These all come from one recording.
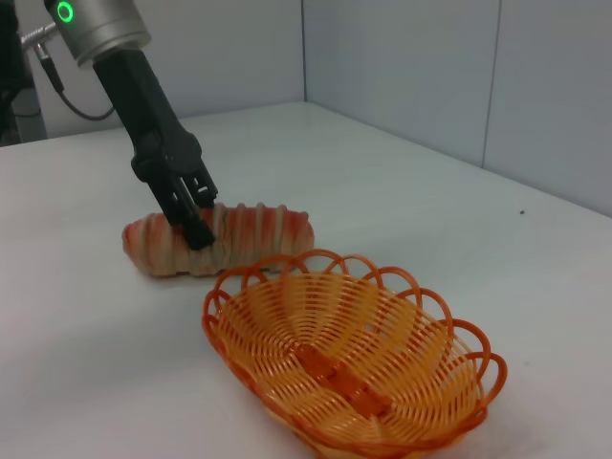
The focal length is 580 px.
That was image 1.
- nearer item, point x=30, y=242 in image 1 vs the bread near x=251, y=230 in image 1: The bread near x=251, y=230 in image 1.
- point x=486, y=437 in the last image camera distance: 292 mm.
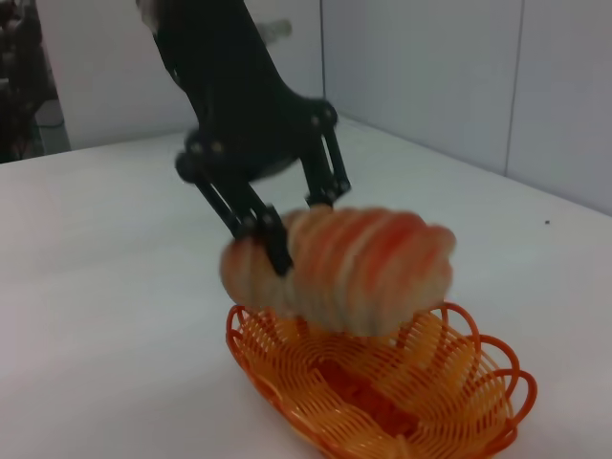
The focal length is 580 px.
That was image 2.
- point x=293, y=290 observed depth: 262 mm.
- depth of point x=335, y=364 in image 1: 332 mm.
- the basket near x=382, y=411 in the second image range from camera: 305 mm.
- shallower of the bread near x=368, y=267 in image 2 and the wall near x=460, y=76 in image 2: The bread.
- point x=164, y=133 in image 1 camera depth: 397 mm.
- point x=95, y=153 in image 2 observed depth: 826 mm.
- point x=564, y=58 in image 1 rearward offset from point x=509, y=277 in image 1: 102 mm.
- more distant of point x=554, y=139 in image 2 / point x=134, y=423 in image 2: Point x=554, y=139 in image 2.
